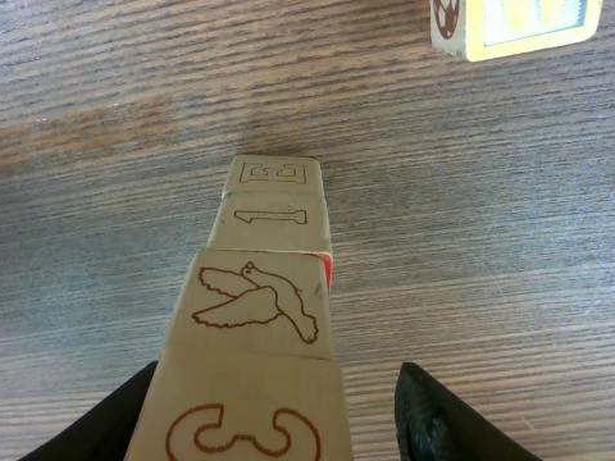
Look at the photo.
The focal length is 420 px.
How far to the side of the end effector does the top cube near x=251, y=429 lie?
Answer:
Left: 0.4 centimetres
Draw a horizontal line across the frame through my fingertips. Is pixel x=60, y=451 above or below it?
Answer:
Below
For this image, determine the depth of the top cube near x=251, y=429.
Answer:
5.8 centimetres
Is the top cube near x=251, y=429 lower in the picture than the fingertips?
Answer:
Yes
